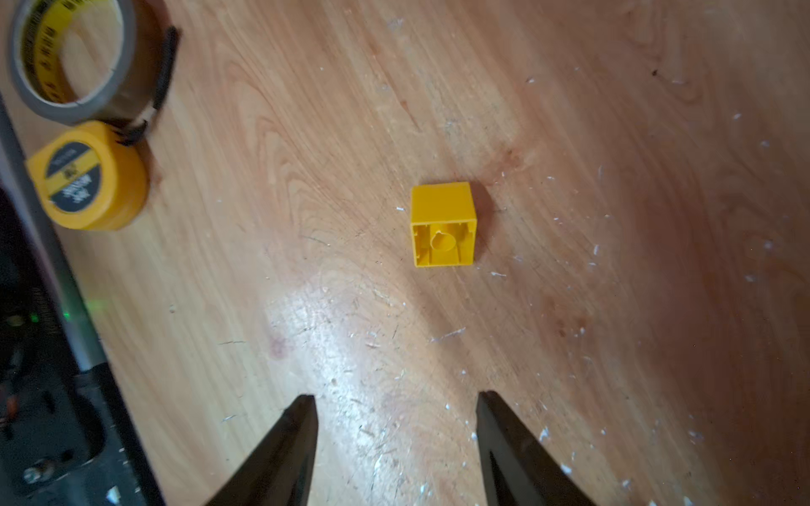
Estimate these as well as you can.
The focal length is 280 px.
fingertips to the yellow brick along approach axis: 65 millimetres.
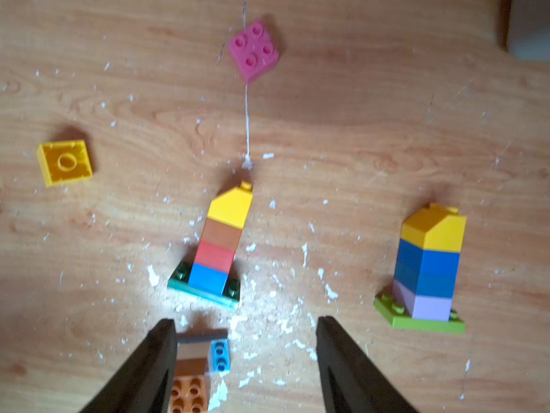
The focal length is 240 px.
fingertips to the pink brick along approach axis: 161 millimetres.
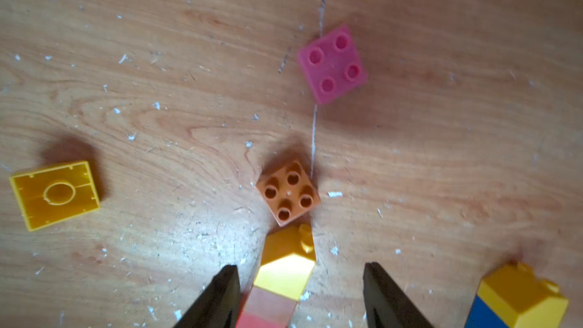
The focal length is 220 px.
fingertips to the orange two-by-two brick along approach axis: 51 millimetres.
